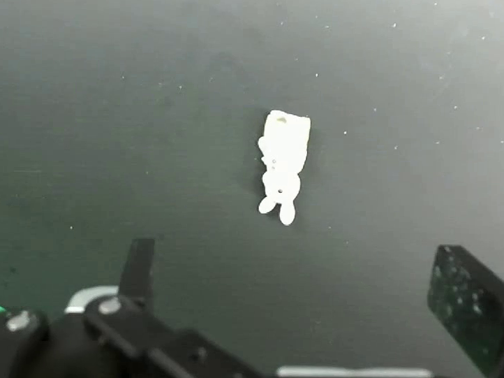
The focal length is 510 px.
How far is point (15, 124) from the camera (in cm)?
49.8
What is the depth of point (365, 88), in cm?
43.9
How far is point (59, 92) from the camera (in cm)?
48.1
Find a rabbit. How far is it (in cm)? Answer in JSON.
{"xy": [285, 151], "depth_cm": 46.0}
